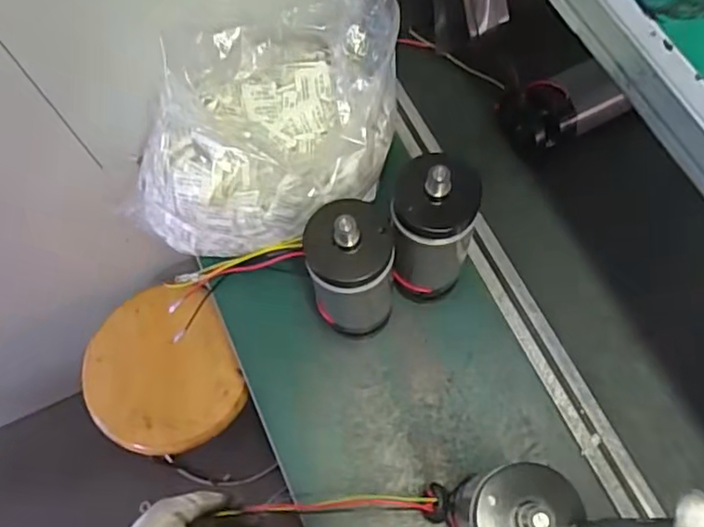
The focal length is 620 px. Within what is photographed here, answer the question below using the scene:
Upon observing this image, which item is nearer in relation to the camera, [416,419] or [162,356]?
[416,419]

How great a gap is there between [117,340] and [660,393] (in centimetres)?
82.7

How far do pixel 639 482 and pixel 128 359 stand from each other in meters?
0.796

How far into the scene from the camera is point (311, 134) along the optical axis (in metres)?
0.774

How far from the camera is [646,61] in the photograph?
1.297 feet

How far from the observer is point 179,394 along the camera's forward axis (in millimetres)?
1002

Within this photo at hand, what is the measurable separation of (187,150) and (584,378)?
0.510 m

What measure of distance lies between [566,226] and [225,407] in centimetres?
59.5

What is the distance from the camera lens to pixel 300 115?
77.9 cm

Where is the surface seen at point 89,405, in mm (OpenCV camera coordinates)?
(-434, 236, 1024)

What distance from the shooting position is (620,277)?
778 mm

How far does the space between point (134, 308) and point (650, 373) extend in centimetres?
79.9

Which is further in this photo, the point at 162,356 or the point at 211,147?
the point at 162,356

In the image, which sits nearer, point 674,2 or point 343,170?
point 674,2

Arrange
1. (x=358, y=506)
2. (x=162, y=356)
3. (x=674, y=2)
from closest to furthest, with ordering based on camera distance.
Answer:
(x=674, y=2) → (x=358, y=506) → (x=162, y=356)

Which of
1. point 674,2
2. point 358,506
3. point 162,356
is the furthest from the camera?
point 162,356

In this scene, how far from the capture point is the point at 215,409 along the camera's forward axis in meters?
1.005

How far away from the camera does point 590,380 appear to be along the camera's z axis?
70.0cm

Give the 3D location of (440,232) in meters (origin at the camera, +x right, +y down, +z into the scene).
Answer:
(0.081, -0.028, 0.564)

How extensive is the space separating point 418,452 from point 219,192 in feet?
1.170

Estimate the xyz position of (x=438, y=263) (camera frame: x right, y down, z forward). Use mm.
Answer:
(97, -1, 690)

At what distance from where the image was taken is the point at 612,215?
78.0cm

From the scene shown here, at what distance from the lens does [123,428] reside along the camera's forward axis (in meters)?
1.045
